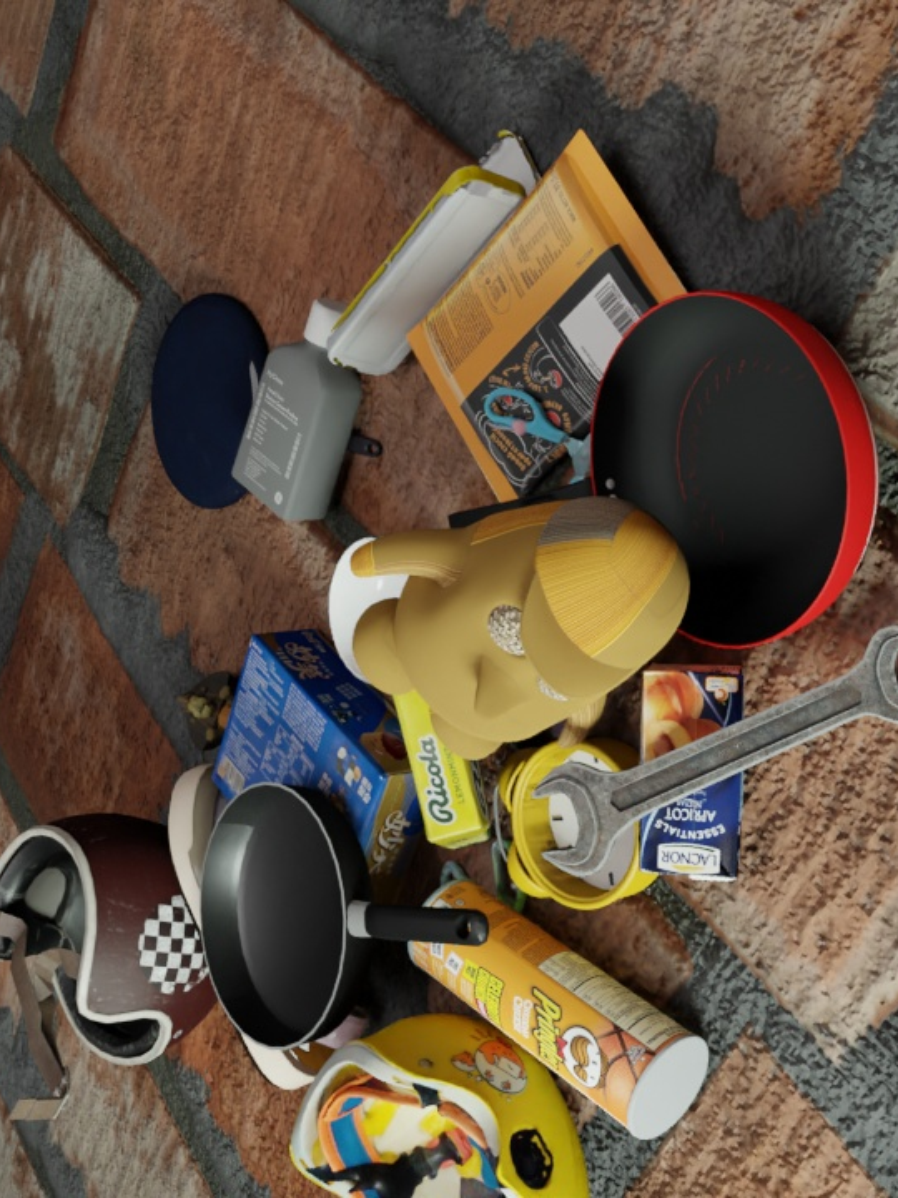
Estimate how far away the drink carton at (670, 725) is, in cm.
95.0
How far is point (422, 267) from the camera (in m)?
1.083
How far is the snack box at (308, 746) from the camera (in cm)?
126.1
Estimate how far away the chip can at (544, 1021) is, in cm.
104.5
